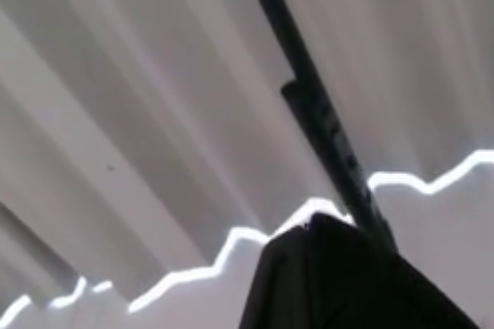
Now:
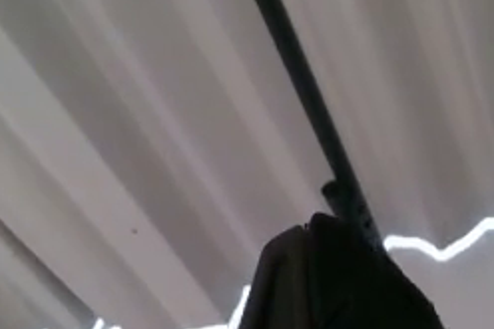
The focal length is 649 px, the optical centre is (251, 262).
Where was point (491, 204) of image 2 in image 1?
[479, 136]
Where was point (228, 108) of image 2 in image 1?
[198, 39]
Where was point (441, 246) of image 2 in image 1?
[428, 179]
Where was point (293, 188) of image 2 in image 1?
[270, 118]
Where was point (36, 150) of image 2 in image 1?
out of view
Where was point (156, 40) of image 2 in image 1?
out of view
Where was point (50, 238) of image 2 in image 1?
[21, 188]
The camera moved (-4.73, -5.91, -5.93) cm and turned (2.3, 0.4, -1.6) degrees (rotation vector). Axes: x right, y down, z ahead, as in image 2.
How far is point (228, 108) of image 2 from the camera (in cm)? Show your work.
Match in image 1: (198, 39)
Lens distortion: small
Without the rotation = (198, 39) rotated by (-2.3, -0.4, 1.6) degrees = (200, 66)
Disparity in y = 66 - 108 = -42 px
Pixels from centre = 66 - 262 = -196 px
Depth = (focal length * move down - pixels from centre * move ahead) / disparity = (649 * (-5.91) - (-196) * (-5.93)) / (-42) = (-3835.59 - 1162.28) / (-42) = -4997.87 / (-42) = 119.0 cm
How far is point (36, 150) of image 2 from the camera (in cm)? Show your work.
Match in image 1: out of view, so can't triangulate
Depth: about 121.0 cm
